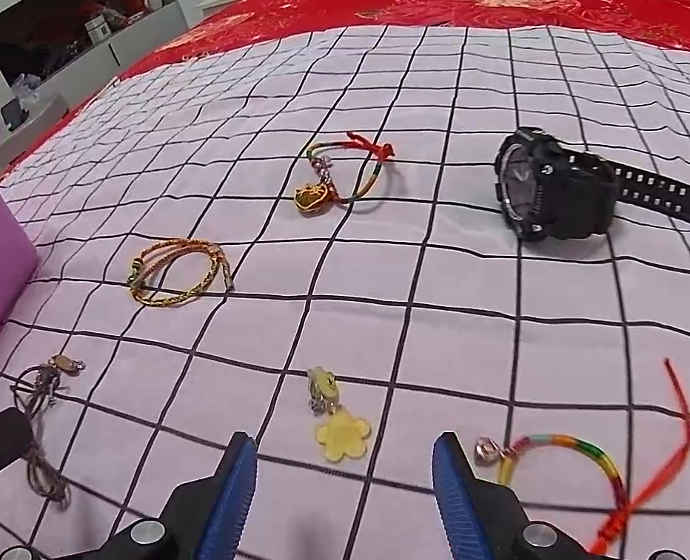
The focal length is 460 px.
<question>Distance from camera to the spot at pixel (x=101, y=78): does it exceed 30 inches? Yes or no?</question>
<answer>Yes.</answer>
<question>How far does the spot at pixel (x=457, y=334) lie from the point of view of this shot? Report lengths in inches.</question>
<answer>7 inches.</answer>
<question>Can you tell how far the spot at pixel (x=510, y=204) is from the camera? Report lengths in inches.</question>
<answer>9 inches.</answer>
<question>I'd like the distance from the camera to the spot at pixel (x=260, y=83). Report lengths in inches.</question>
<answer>17 inches.</answer>
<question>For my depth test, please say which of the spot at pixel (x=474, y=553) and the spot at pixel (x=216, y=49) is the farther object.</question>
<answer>The spot at pixel (x=216, y=49).</answer>
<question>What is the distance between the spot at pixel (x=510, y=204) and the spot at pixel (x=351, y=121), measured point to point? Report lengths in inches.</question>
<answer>6 inches.</answer>
